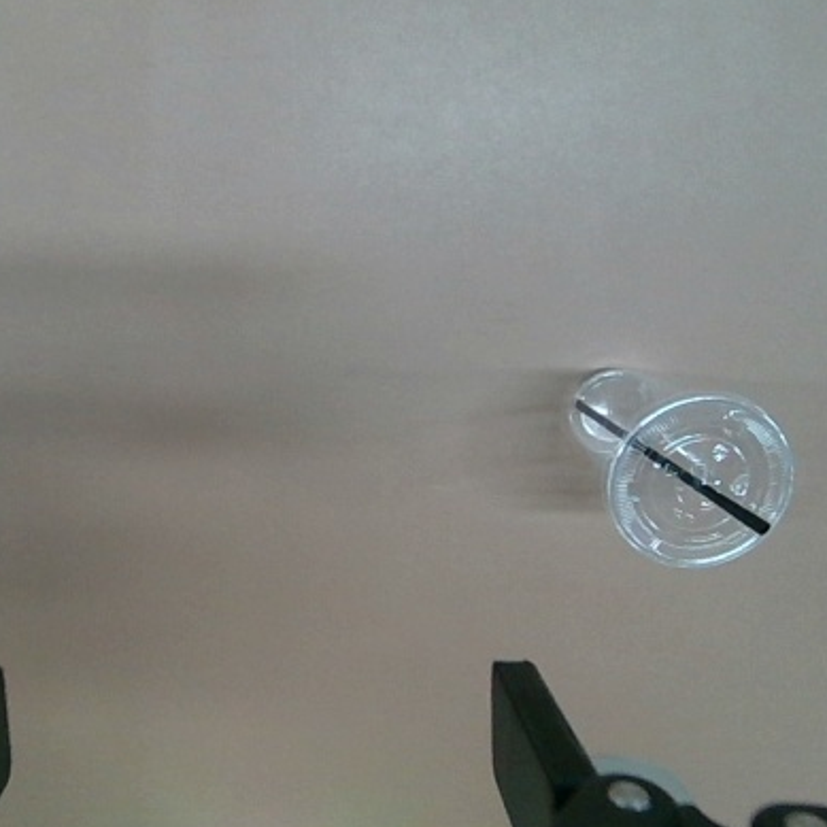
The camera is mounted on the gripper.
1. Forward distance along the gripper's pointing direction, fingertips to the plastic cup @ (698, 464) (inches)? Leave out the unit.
10.8
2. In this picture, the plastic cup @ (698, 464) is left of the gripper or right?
right
